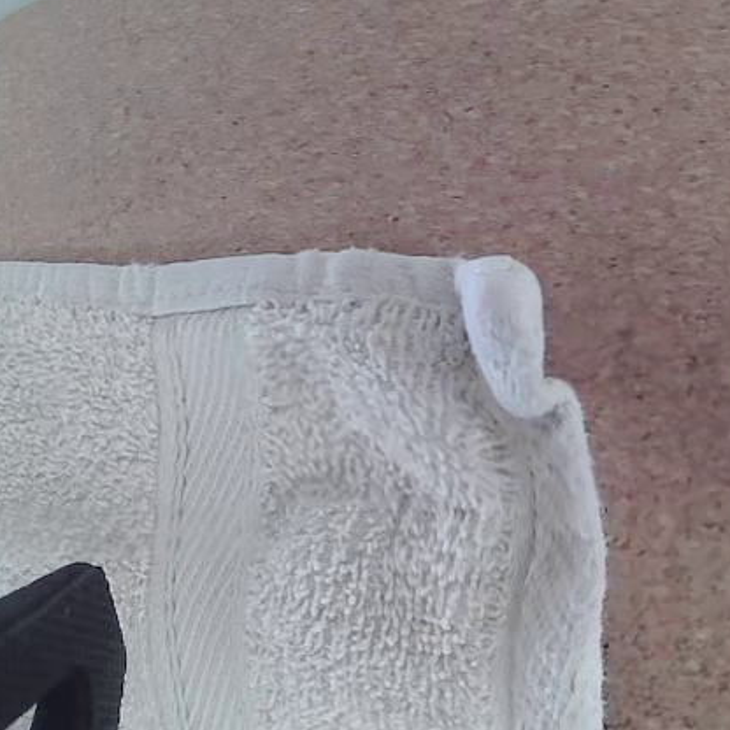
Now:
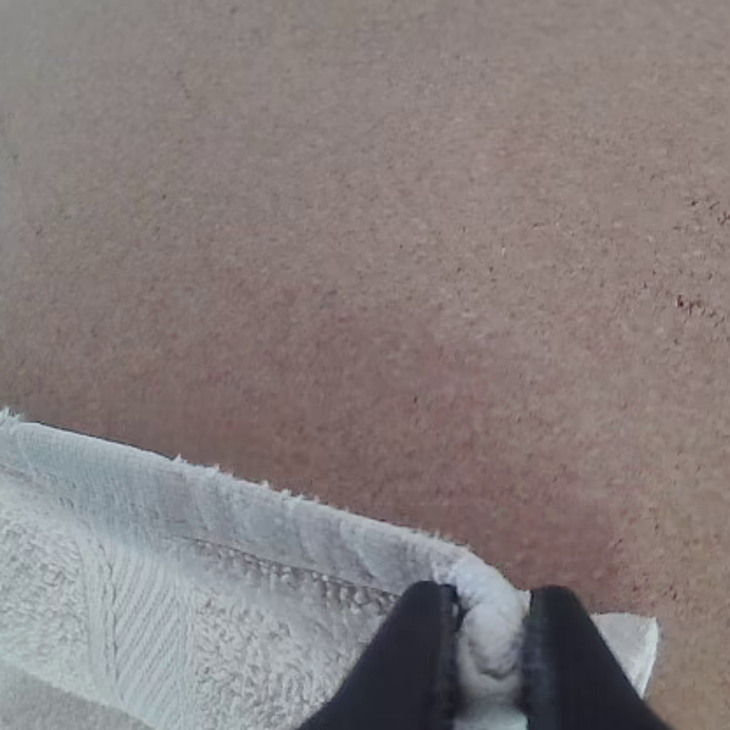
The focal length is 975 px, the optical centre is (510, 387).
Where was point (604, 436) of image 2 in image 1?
out of view
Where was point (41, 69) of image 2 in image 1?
out of view
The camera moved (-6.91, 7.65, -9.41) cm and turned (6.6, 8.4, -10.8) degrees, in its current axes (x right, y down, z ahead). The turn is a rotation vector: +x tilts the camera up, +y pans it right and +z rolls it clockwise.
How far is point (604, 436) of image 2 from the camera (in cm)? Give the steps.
In image 1: out of view, so can't triangulate
Estimated depth ≈ 22.7 cm
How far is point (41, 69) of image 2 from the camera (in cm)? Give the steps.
In image 1: out of view, so can't triangulate
Estimated depth ≈ 30.6 cm
